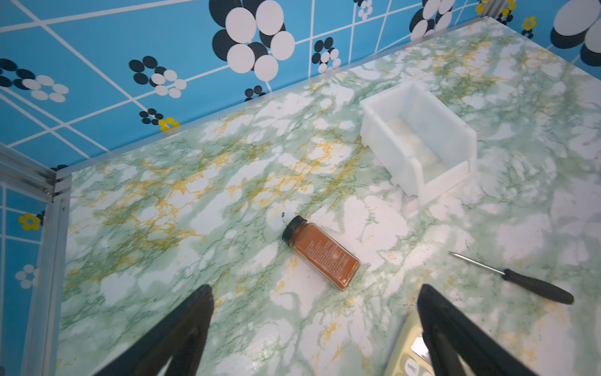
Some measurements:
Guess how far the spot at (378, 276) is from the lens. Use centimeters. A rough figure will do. About 30 centimeters
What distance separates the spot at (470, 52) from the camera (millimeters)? About 553 millimeters
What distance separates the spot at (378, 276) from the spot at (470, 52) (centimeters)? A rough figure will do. About 60 centimeters
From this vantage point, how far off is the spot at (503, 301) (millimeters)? About 285 millimeters
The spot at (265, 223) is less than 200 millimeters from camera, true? No
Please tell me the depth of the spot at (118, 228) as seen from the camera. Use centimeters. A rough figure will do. About 34 centimeters
